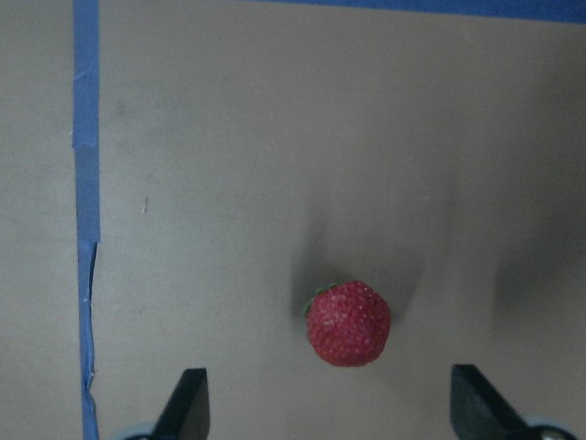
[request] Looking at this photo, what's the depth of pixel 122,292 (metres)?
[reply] ~0.190 metres
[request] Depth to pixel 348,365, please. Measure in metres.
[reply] ~0.162 metres
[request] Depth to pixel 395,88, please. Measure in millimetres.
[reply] ~166 millimetres
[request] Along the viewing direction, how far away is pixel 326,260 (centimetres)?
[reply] ~18.2 centimetres
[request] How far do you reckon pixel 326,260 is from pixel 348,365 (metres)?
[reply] ~0.042 metres
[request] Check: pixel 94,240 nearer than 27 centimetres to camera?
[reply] yes
